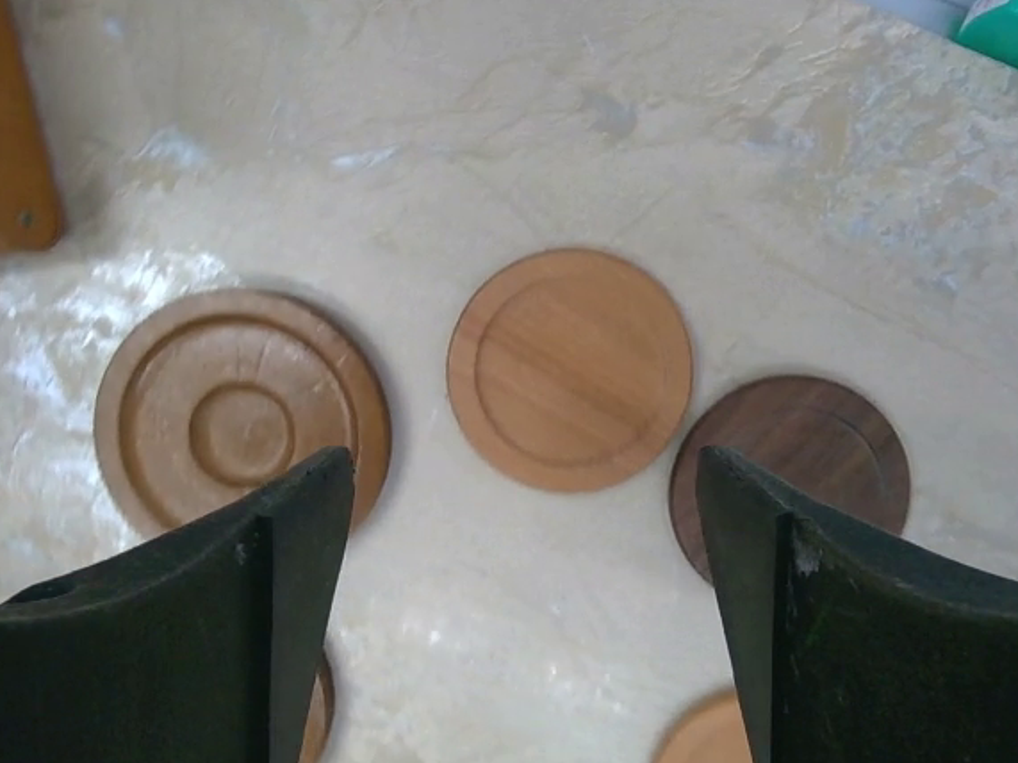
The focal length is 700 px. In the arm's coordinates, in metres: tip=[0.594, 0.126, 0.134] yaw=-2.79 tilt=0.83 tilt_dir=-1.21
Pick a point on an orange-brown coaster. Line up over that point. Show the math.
Orange-brown coaster: at (571, 348)
Where the gripper would land: (530, 407)
Error right in the image ~ 0.014 m
Error up in the image ~ 0.021 m
Image right, in the arm's axes = (cos(yaw), sin(yaw)) = (cos(-2.79), sin(-2.79)) = (-0.939, -0.344)
Image up, in the arm's axes = (-sin(yaw), cos(yaw)) = (0.344, -0.939)
Move = error right * image right + error up * image up = 0.014 * (-0.939, -0.344) + 0.021 * (0.344, -0.939) = (-0.006, -0.025) m
Goal = tip + move = (0.594, 0.126) + (-0.006, -0.025) = (0.588, 0.101) m
Distance to move = sqrt((-0.006)**2 + (-0.025)**2) = 0.026 m
Lined up to begin with (within 0.02 m)? 0.026 >= 0.02, so no
